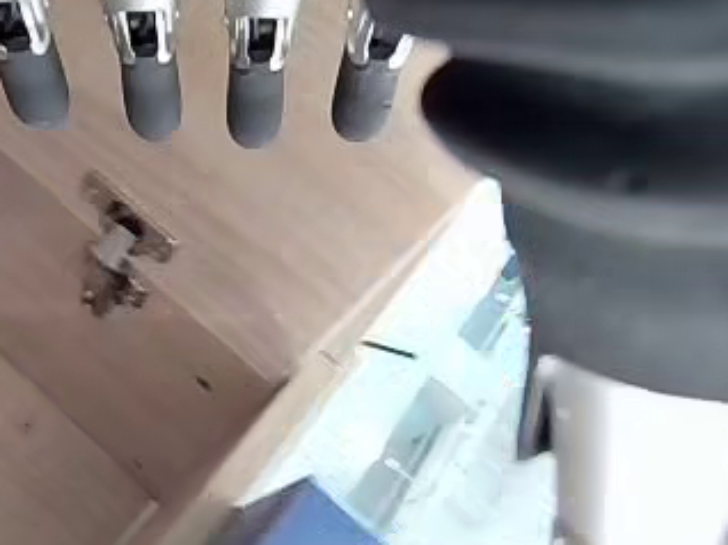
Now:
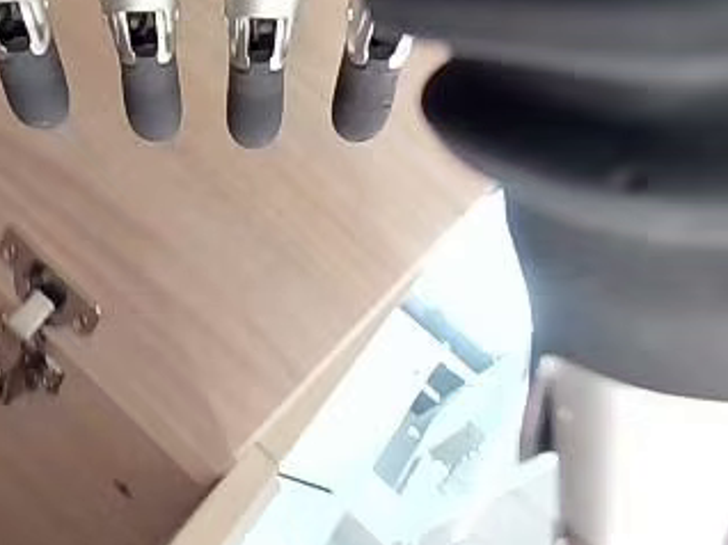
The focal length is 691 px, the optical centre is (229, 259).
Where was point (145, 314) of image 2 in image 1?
[214, 246]
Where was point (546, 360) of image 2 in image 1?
on the gripper
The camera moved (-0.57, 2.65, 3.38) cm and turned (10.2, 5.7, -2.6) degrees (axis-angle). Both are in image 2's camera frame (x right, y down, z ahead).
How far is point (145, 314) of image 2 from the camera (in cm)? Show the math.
Same point in image 1: (214, 246)
Lens distortion: small
Corrected for the turn = (214, 246) rotated by (-10.2, -5.7, 2.6) degrees = (142, 368)
Parallax in y = 368 − 314 = 54 px
Pixels from centre = 368 − 259 = 109 px
Depth = (focal length × move down − pixels from centre × move ahead) / parallax = (691 × 2.65 − 109 × 3.38) / 54 = (1831.15 − 368.42) / 54 = 1462.73 / 54 = 27.1 cm
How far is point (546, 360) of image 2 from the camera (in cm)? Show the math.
Same point in image 1: it moves with the camera, so can't triangulate
Depth ≈ 6.8 cm
